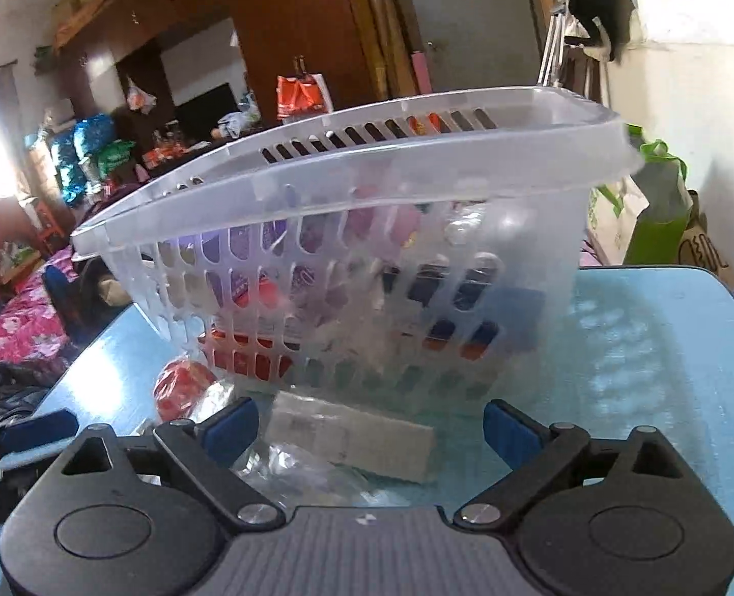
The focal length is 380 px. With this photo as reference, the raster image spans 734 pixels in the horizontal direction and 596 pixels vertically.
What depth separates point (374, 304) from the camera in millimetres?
145

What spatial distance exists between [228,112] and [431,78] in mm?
1493

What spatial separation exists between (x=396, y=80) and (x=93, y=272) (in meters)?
2.160

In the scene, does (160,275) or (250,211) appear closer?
(250,211)

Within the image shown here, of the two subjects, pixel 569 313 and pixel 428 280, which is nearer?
pixel 428 280

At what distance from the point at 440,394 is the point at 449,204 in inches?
3.79

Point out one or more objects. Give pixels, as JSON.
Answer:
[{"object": "flat clear-wrapped box", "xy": [351, 436]}, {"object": "clear slotted plastic basket", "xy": [356, 176]}]

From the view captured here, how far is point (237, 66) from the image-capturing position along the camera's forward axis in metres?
2.431

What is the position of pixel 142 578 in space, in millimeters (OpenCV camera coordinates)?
(-32, 39, 36)

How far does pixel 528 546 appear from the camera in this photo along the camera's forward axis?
45 mm

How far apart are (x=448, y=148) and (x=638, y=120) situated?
1.241 metres

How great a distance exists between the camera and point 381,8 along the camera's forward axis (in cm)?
196.2

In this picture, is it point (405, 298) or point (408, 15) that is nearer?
point (405, 298)

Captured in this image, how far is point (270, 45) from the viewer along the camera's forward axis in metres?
1.954

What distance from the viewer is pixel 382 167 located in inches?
3.75

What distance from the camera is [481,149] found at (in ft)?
0.279

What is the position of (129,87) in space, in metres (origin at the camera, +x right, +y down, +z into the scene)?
(-1.967, -1.762, 2.333)

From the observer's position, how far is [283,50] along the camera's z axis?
6.449ft
